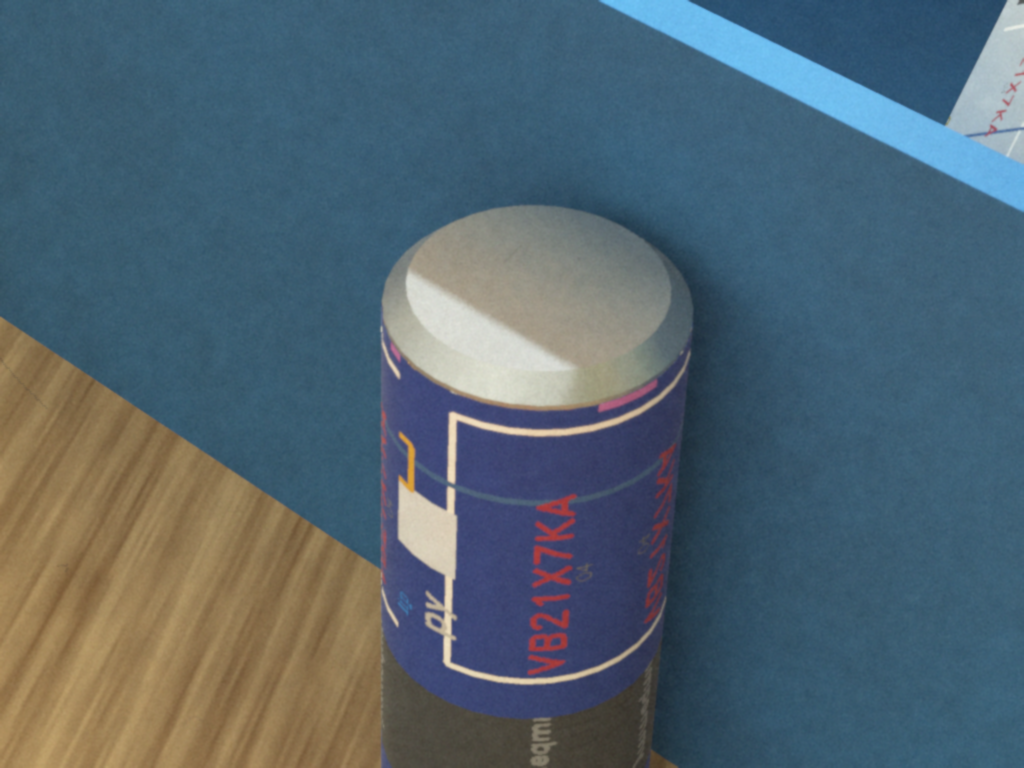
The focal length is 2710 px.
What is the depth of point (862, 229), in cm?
44.5
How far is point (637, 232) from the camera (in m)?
0.483
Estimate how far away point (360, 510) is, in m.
0.590
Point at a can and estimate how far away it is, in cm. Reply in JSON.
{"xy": [527, 490], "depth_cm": 45.4}
